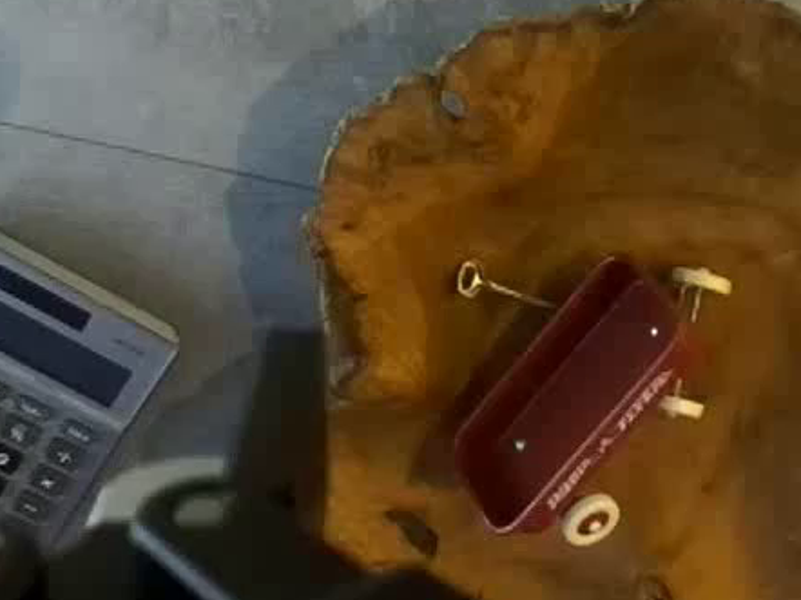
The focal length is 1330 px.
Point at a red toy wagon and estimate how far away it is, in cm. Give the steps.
Position in the image: (591, 377)
Edges: (496, 529), (698, 269)
Apparent size = √((698 − 496)² + (529 − 269)²) = 329 px
True size ≈ 11.4 cm
Distance from the camera = focal length × true size ÷ apparent size = 1330 × 11.4 ÷ 329 = 46.1 cm
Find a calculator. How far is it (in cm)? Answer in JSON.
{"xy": [2, 363], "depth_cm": 47.9}
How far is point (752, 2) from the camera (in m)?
0.407
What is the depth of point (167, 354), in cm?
47.3
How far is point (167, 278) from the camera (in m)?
0.488
